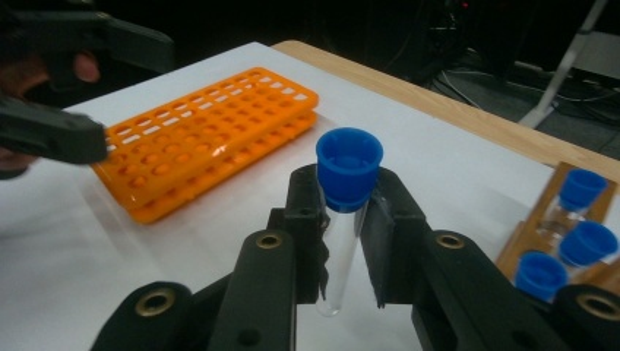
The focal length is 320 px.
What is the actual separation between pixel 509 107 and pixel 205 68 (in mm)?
1565

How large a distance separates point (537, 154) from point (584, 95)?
1667mm

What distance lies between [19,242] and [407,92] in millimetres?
521

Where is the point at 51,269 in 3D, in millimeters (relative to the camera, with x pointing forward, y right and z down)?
(273, -222, 81)

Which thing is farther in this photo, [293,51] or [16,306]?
[293,51]

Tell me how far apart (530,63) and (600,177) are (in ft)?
6.904

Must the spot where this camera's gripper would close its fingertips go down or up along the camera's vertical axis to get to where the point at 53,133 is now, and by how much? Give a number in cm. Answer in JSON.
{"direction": "up", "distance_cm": 2.6}

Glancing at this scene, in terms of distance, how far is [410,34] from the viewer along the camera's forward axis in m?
1.433

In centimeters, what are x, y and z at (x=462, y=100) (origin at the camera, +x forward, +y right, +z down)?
(162.9, 79.5, -39.3)

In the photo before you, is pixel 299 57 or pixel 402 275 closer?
pixel 402 275

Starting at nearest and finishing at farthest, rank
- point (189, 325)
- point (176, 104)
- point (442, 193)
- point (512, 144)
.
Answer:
1. point (189, 325)
2. point (442, 193)
3. point (176, 104)
4. point (512, 144)

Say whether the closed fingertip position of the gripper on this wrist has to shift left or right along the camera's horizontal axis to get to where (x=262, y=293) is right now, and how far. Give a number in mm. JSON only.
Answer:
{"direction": "left", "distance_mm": 17}

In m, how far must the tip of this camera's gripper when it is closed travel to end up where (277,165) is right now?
0.256

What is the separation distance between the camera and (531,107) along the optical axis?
5.124 ft

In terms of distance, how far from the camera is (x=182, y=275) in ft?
0.870

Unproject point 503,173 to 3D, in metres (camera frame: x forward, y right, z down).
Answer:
(0.343, 0.212, -0.003)

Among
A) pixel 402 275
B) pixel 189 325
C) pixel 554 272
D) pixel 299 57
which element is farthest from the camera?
pixel 299 57

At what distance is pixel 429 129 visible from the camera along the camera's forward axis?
1.331 feet

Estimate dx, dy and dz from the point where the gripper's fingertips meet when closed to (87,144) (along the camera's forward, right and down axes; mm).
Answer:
(24, -105, -22)

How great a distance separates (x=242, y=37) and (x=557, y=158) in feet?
4.068

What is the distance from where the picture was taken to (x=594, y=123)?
4.713 feet

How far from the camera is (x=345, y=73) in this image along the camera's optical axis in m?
0.562

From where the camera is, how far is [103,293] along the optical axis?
0.256 metres

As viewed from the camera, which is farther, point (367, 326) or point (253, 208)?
point (253, 208)

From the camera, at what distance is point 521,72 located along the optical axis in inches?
71.71

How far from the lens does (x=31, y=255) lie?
0.284 meters

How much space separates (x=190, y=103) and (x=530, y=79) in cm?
199.3
